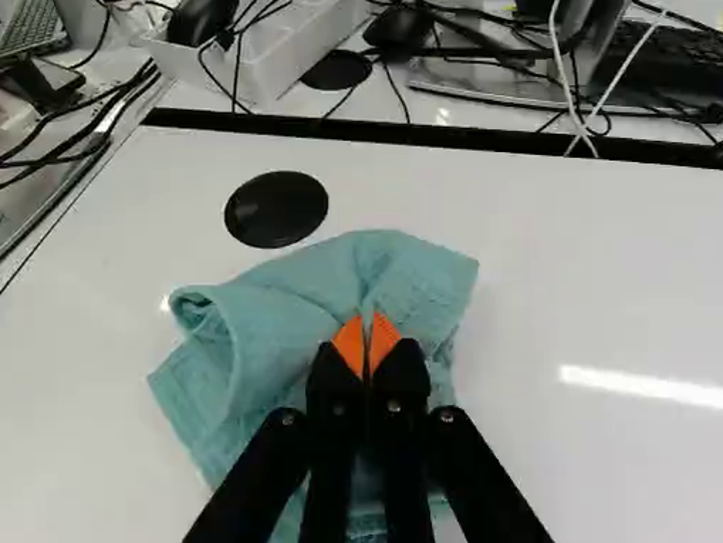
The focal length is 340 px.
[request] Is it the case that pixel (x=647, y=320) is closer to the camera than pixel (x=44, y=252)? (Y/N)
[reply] Y
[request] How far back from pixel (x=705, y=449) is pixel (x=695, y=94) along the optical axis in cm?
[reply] About 14.2 centimeters
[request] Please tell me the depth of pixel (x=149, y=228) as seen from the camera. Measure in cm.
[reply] About 27.8 centimeters
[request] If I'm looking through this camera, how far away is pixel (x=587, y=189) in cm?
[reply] About 28.2 centimeters
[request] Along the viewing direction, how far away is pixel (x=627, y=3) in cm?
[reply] About 27.4 centimeters
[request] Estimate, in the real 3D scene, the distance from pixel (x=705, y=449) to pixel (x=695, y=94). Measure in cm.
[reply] About 33.5 centimeters
